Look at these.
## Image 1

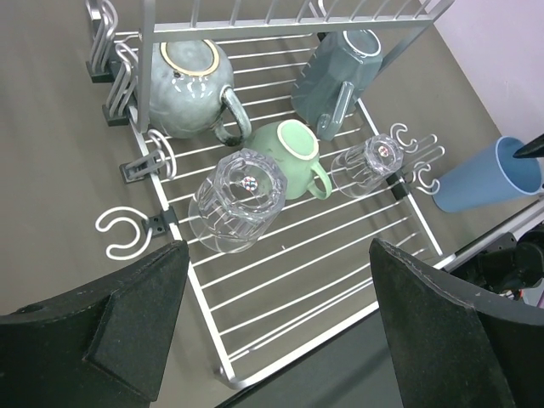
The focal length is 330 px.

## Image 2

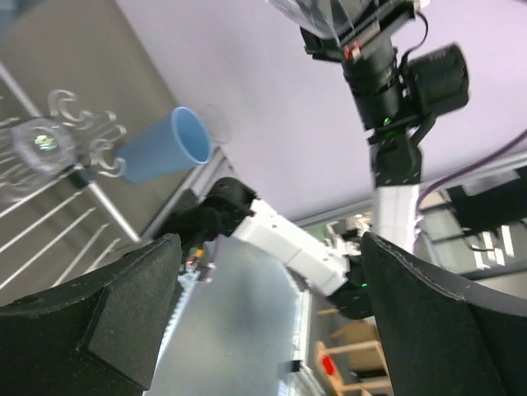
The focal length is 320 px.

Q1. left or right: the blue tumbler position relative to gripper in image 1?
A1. right

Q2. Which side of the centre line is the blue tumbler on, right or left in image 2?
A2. left

